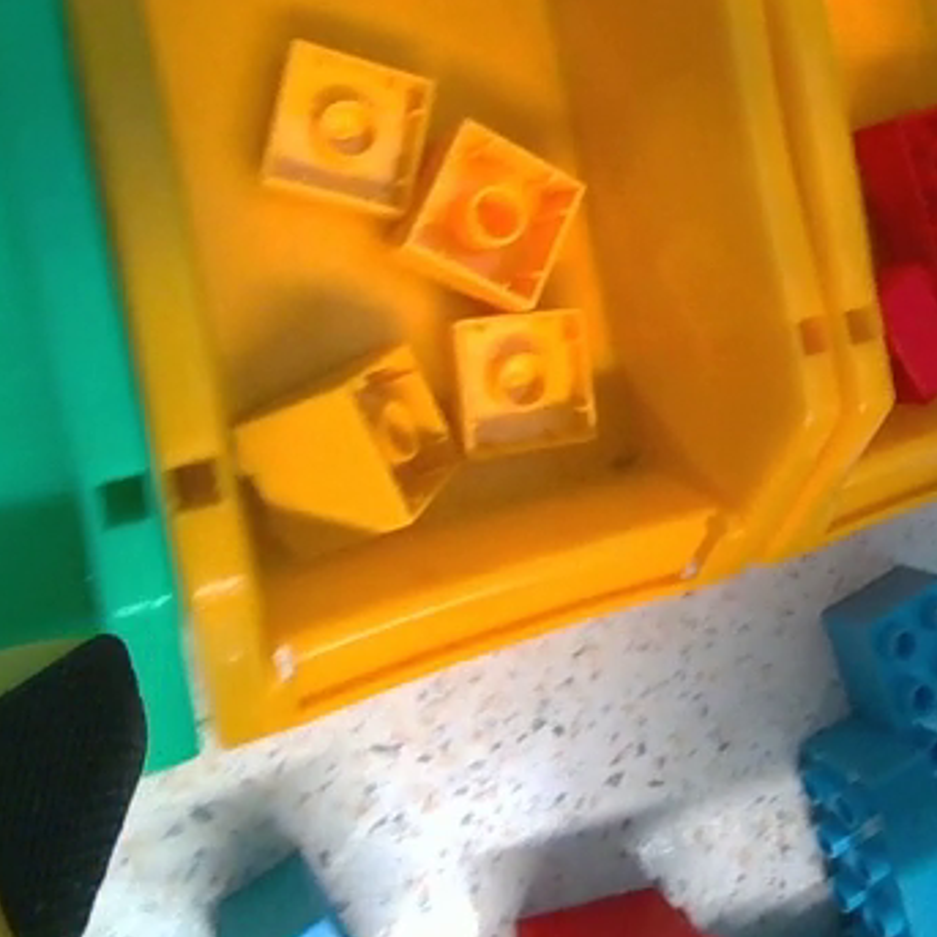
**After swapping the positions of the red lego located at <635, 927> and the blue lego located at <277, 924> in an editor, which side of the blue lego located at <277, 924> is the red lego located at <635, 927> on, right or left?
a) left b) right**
a

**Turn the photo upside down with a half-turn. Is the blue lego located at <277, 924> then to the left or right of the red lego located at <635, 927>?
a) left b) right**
b

